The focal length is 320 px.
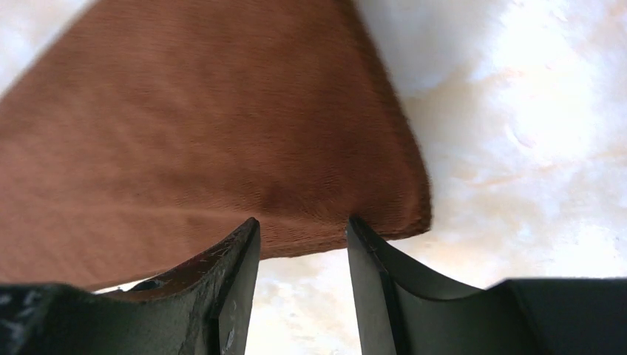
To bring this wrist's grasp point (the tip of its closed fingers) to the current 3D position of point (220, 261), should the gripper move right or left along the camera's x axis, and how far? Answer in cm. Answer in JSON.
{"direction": "left", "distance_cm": 2.3}

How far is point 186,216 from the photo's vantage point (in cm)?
18.7

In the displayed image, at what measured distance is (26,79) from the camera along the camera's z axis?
0.182 m

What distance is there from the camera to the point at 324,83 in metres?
0.127

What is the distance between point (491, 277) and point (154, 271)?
21.3 centimetres

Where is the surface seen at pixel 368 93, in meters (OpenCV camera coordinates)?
(0.021, -0.033, 0.124)

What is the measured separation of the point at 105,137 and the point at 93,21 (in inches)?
2.43

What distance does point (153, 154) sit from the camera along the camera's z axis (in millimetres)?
175

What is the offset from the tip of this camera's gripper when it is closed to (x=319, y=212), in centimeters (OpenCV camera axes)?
(0.7, -0.4, 0.8)

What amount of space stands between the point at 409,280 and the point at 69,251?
0.941 feet

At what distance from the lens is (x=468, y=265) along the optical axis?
5.77 inches

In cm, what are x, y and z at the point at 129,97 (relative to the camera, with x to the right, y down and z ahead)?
(-9.5, -4.2, 16.4)

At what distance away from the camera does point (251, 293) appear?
0.127 metres

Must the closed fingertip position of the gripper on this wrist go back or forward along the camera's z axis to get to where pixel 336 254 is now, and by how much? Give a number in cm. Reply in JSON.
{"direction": "forward", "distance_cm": 2.5}

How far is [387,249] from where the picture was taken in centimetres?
10.2

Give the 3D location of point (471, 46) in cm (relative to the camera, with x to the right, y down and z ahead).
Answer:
(5.2, -4.4, 10.5)

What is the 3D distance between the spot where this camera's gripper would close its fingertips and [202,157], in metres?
0.064

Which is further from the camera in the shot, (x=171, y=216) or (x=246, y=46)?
(x=171, y=216)

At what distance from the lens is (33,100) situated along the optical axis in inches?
7.34

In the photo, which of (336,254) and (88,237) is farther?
(88,237)

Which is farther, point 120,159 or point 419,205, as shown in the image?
point 120,159

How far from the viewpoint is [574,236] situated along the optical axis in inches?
4.85

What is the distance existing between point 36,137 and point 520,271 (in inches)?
11.01

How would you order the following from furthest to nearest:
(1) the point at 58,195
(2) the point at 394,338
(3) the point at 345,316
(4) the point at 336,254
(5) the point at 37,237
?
1. (5) the point at 37,237
2. (1) the point at 58,195
3. (3) the point at 345,316
4. (4) the point at 336,254
5. (2) the point at 394,338

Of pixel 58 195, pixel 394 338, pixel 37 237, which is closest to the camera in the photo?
pixel 394 338

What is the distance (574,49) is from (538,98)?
1.6cm

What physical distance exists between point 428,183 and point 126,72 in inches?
6.06
